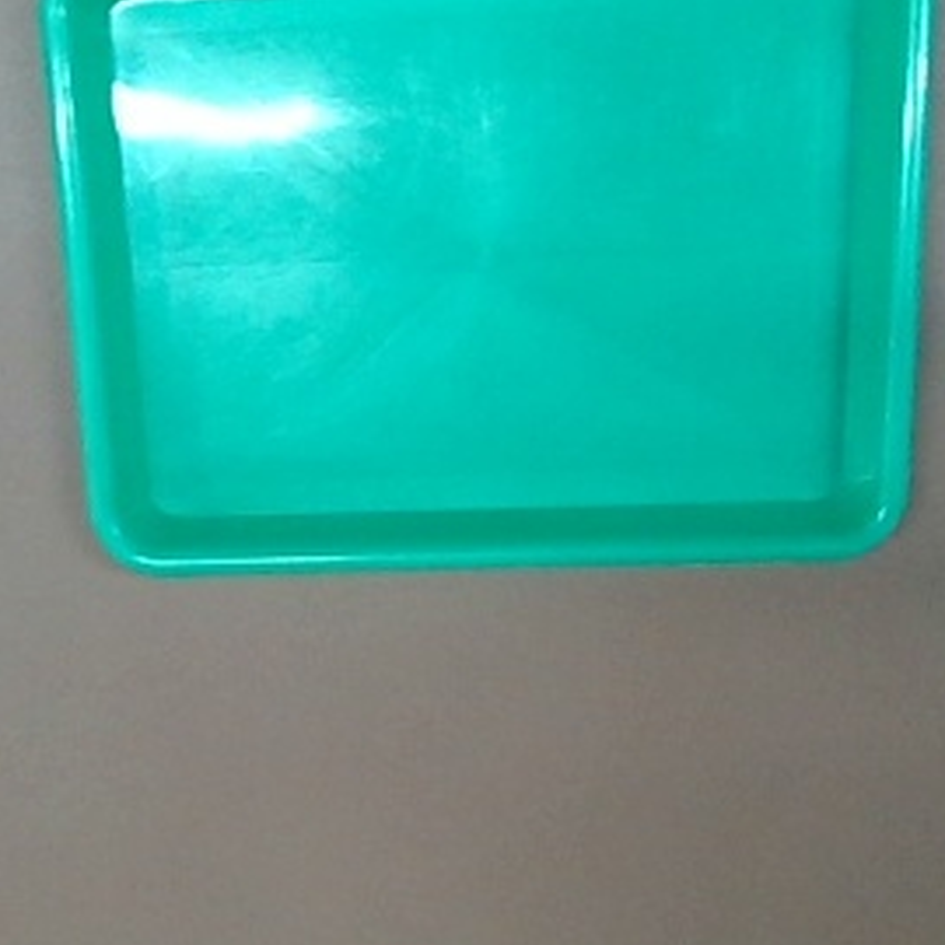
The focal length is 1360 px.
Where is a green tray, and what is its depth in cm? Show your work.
Pixel: (488, 544)
Edges: (65, 263), (925, 223)
Apparent size = √((925 - 65)² + (263 - 223)²) = 861 px
True size ≈ 33.9 cm
Depth = focal length × true size / apparent size = 1360 × 33.9 / 861 = 53.5 cm
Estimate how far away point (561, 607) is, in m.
0.593
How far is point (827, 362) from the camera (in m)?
0.560
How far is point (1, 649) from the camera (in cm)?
60.7
